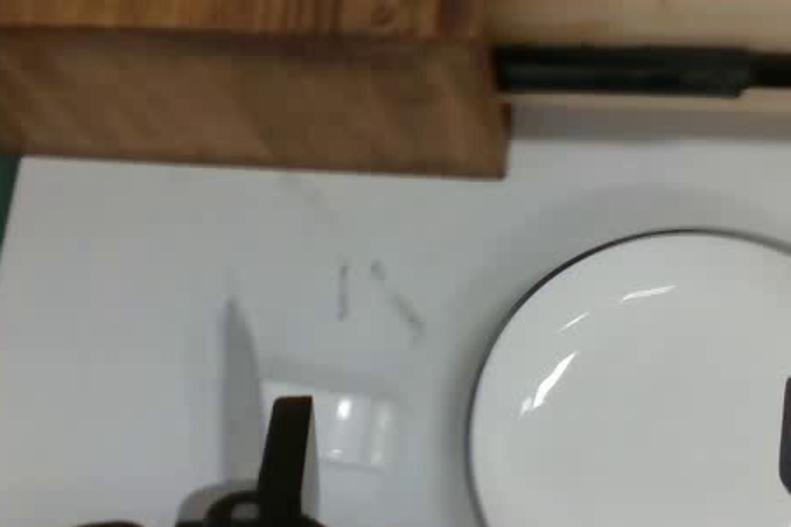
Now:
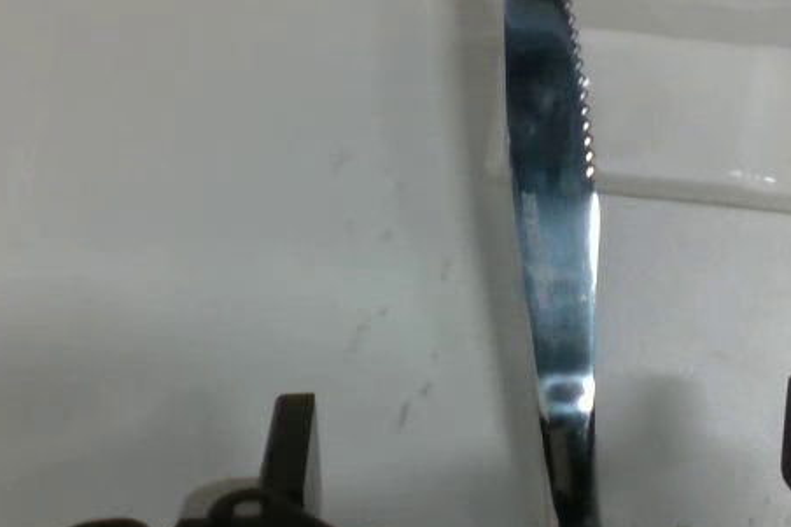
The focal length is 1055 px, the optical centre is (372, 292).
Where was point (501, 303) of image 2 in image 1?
hidden
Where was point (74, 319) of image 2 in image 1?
[30, 508]
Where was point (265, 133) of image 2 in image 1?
[129, 420]
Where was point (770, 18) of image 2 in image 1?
[366, 377]
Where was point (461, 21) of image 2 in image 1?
[225, 371]
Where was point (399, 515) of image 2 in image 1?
out of view
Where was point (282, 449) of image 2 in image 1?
on the gripper
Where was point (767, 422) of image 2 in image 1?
out of view
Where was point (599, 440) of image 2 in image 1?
out of view
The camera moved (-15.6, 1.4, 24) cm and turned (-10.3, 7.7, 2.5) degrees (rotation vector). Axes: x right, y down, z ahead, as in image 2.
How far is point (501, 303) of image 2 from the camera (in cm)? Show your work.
In image 1: hidden, so can't triangulate
Depth: about 23.4 cm
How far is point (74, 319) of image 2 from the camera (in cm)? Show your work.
In image 1: (30, 508)
Lens distortion: small
Without the rotation = (30, 508) rotated by (10.3, -7.7, -2.5) degrees = (-119, 340)
Disparity in x = -119 - 74 = -193 px
Pixels from centre = -119 - 372 = -491 px
Depth = (focal length * move right - pixels from centre * move ahead) / disparity = (1055 * (-15.6) - (-491) * 24) / (-193) = (-16458 - (-11784)) / (-193) = -4674 / (-193) = 24.2 cm
